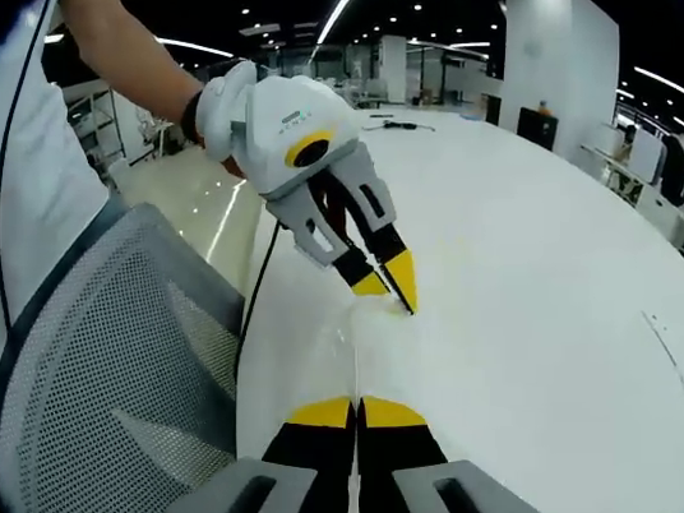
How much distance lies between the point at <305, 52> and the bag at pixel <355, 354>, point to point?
Looks like 6470mm.
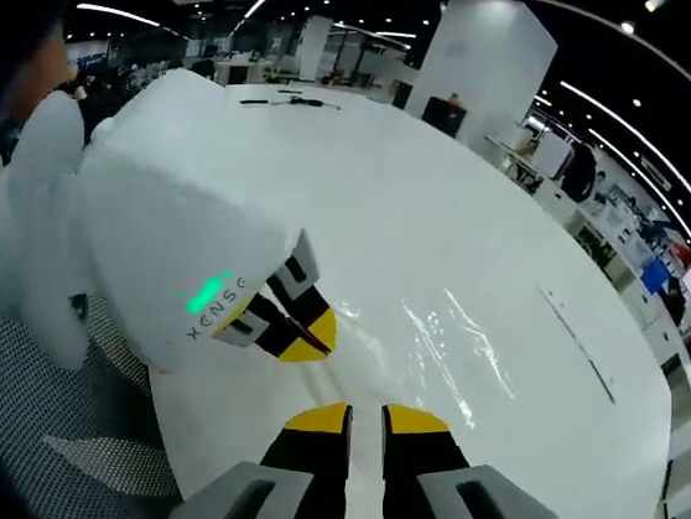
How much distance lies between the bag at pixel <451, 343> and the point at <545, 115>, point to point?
Looks like 6114mm.
